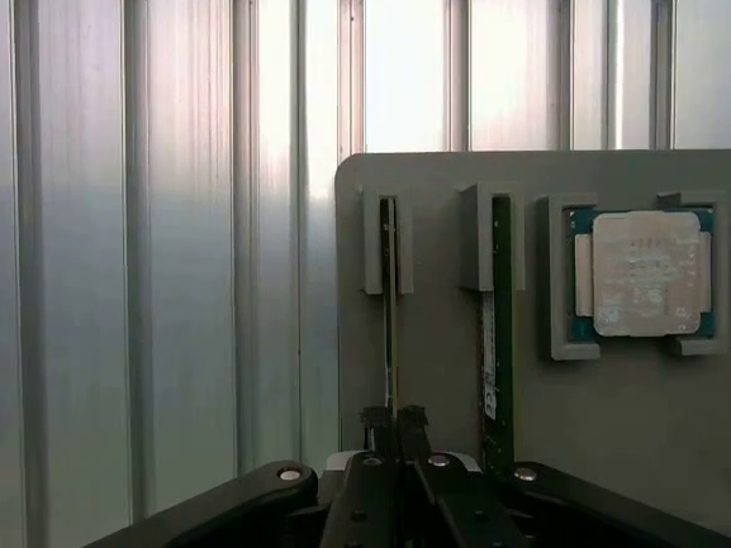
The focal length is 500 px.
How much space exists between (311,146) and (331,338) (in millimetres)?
72

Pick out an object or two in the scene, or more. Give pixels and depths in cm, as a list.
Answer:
- grey holder [669,430]: 18.7 cm
- square silver processor chip [644,274]: 17.1 cm

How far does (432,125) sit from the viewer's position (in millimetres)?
187

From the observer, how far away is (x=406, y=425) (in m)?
0.137

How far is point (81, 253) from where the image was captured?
183 millimetres

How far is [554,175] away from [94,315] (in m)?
0.177

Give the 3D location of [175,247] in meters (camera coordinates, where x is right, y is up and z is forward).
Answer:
(-0.071, 0.010, 0.184)

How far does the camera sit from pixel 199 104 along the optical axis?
0.603 feet

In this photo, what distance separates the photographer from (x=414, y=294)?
0.594 feet

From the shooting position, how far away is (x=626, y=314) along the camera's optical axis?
171mm

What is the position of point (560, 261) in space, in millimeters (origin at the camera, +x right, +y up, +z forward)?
(67, 4, 172)

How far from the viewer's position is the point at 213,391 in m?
0.186

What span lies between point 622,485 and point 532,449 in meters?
0.038

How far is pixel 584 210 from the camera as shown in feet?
0.568

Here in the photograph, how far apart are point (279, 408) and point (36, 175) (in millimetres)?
125
